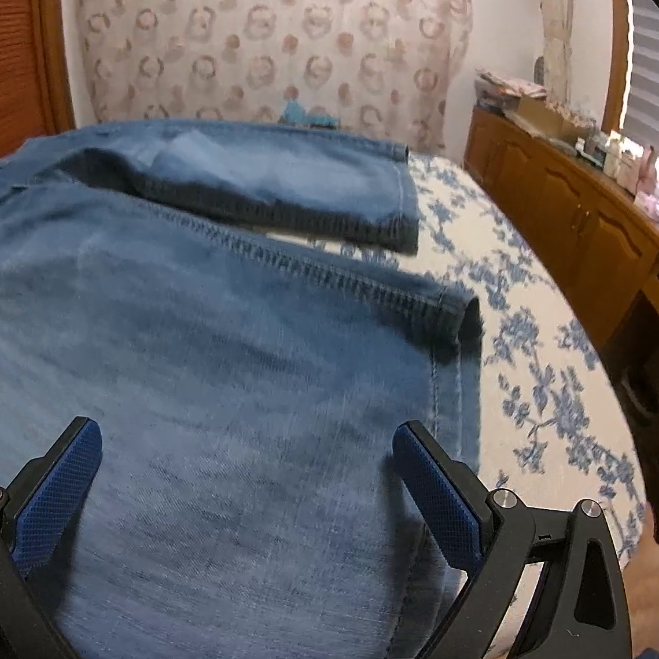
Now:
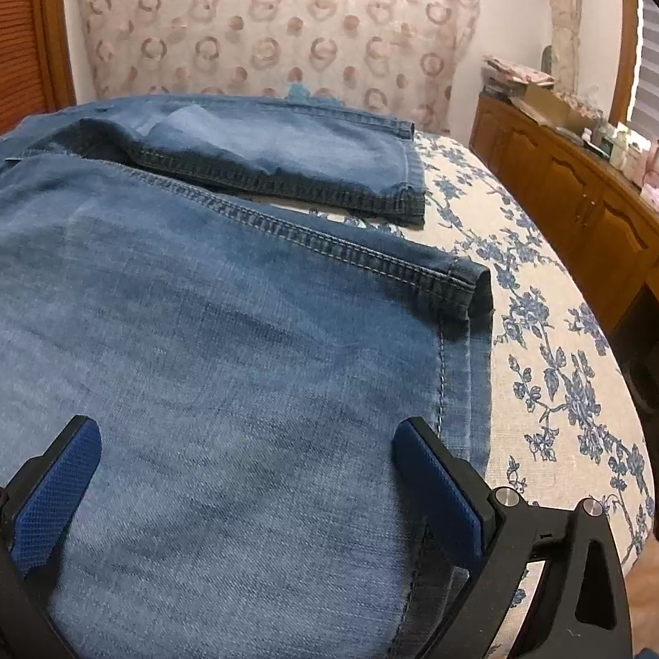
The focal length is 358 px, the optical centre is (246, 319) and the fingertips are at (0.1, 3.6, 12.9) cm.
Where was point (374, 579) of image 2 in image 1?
[374, 583]
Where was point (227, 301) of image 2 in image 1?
[233, 331]
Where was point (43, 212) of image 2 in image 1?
[53, 242]
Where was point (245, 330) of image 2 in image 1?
[250, 358]
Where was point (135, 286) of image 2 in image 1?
[146, 317]
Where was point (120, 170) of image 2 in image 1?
[125, 201]
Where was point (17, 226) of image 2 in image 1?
[27, 256]
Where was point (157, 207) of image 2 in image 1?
[164, 240]
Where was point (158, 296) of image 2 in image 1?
[169, 327]
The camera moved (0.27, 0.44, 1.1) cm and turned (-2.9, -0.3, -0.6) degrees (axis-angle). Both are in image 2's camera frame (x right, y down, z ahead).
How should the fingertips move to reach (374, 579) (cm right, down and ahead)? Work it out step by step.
In image 1: (374, 583)
Lens distortion: too large to triangulate
Estimated depth ≈ 7.9 cm
Right of the camera ≈ 3.7 cm
Down from the camera ≈ 7.6 cm
From the fingertips = (right, down, depth) - fingertips = (3.7, 7.6, 7.9) - (0.1, 3.6, 12.9) = (3.6, 4.0, -5.0) cm
Between the fingers? no
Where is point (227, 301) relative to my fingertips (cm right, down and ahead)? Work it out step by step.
In image 1: (233, 331)
Lens distortion: small
With the camera's turn undone = (233, 331) rotated by (2.9, 0.3, 0.6) degrees = (235, 313)
Shift in y = 313 - 301 = 12 px
Pixels from centre = 313 - 319 = -6 px
Depth = (focal length × move down - pixels from centre × move ahead) / shift = (358 × 0.44 - (-6) × 1.1) / 12 = (157.52 - (-6.6)) / 12 = 164.12 / 12 = 13.7 cm
Right of the camera = (x - centre x) × depth / focal length = (227 - 246) × 13.7 / 358 = -0.7 cm
Down from the camera = (y - centre y) × depth / focal length = (301 - 319) × 13.7 / 358 = -0.7 cm
From the fingertips = (right, down, depth) - fingertips = (-0.7, -0.7, 13.7) - (0.1, 3.6, 12.9) = (-0.8, -4.3, 0.8) cm
Between the fingers? no
